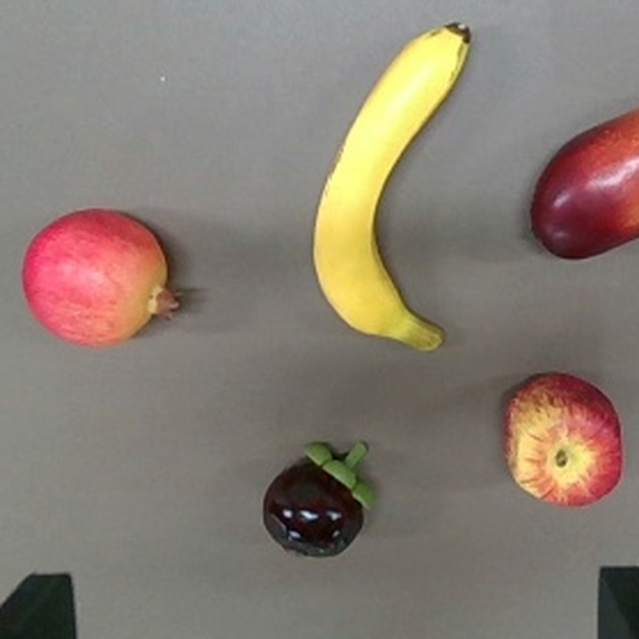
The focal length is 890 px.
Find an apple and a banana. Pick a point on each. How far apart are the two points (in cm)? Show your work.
Apple: at (564, 438), depth ≈ 49.6 cm
Banana: at (374, 186), depth ≈ 49.2 cm
Offset across the image ≈ 17.6 cm
Depth offset = 49.6 - 49.2 = 0.4 cm
Straight-line distance = √(offset across the image² + depth offset²) = √(17.6² + 0.4²) = 17.6 cm
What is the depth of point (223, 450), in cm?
57.2
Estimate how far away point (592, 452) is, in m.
0.495
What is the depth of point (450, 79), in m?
0.483
